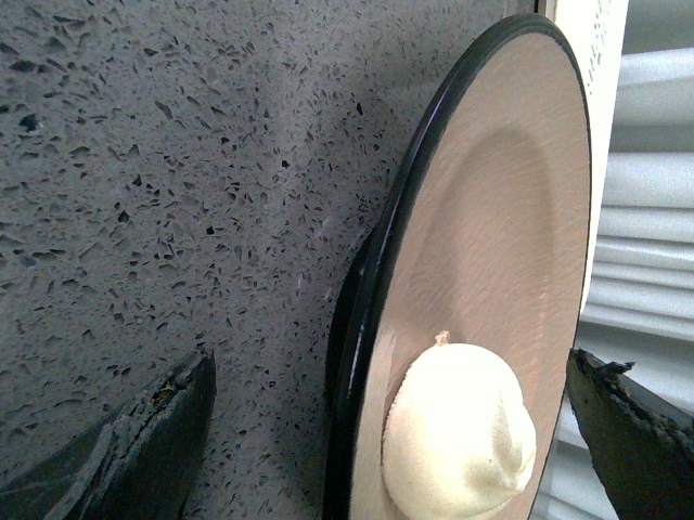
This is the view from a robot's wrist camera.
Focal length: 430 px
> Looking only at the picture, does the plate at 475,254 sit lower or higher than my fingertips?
higher
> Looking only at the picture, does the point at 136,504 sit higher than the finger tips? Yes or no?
no
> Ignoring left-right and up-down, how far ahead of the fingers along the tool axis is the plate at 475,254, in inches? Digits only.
3.2
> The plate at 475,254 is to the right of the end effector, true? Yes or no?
yes
